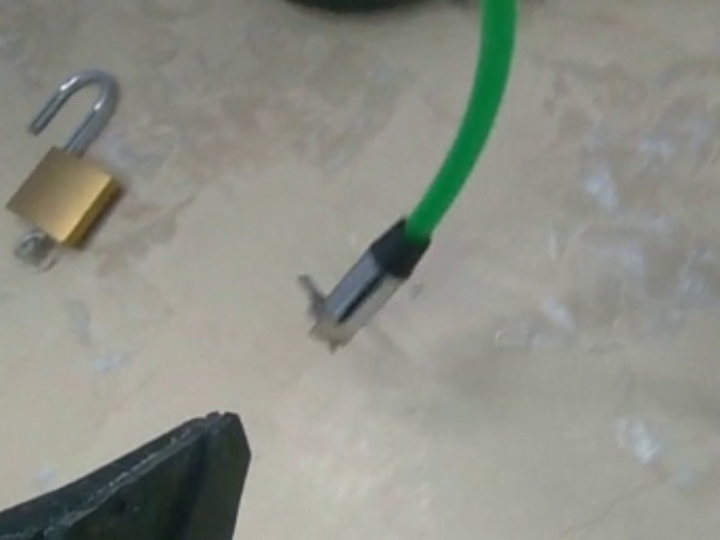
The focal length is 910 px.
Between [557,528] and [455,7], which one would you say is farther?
[455,7]

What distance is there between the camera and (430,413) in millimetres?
447

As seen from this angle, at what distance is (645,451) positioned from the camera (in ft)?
1.29

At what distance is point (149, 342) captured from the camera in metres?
0.54

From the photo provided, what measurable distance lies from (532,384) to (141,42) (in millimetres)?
391

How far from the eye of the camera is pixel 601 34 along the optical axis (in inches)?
19.45

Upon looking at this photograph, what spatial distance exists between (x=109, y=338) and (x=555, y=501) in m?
0.28

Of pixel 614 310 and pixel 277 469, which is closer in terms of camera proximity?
pixel 614 310

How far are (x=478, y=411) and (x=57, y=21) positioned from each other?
46.7 centimetres

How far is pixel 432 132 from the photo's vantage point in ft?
1.70

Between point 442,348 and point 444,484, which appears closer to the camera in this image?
point 444,484

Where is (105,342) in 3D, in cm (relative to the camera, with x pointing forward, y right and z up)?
(55.8, -14.4, -4.1)

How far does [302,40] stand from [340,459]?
0.28 meters

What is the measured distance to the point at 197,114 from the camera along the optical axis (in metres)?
0.61

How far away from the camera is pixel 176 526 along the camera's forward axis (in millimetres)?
124

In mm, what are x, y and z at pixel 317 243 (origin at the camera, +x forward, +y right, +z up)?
(520, -22, 15)

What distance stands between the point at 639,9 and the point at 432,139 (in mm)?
138

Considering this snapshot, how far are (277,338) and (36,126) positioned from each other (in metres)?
0.28

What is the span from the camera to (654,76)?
18.42 inches

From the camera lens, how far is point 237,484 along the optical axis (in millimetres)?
156

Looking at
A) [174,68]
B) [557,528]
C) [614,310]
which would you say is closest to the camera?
[557,528]

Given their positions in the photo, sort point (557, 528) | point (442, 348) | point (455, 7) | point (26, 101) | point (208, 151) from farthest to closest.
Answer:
point (26, 101)
point (208, 151)
point (455, 7)
point (442, 348)
point (557, 528)

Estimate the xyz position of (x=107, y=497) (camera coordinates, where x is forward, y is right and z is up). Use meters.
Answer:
(0.109, -0.028, -0.025)
